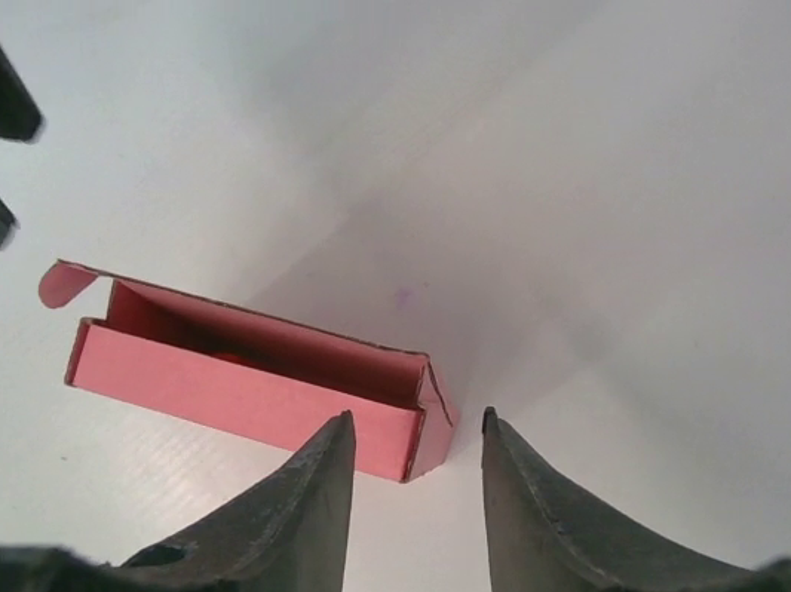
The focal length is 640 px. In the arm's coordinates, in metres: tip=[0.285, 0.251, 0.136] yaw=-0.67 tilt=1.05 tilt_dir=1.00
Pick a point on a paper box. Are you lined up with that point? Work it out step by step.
Paper box: at (236, 370)
Spot straight below the gripper: (469, 439)
Offset right in the image ≈ -0.069 m
Offset up in the image ≈ 0.021 m
Image right, in the arm's axes = (cos(yaw), sin(yaw)) = (cos(-0.67), sin(-0.67)) = (0.784, -0.621)
Image up, in the arm's axes = (-sin(yaw), cos(yaw)) = (0.621, 0.784)
Move = offset right * image right + offset up * image up = -0.069 * (0.784, -0.621) + 0.021 * (0.621, 0.784) = (-0.041, 0.059) m
Target = tip + move = (0.285, 0.251) + (-0.041, 0.059) = (0.244, 0.310) m
Distance to move = sqrt((-0.041)^2 + 0.059^2) = 0.072 m
Lined up (within 0.02 m)? 0.072 >= 0.02, so no
